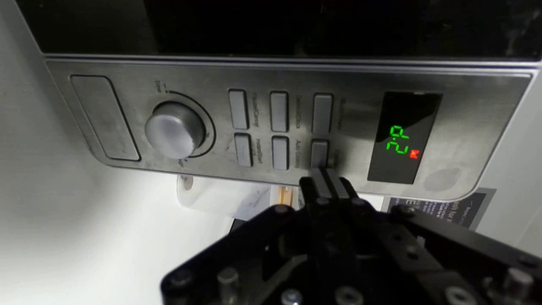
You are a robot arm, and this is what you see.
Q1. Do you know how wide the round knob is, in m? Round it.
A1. 0.03 m

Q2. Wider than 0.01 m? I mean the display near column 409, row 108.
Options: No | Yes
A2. Yes

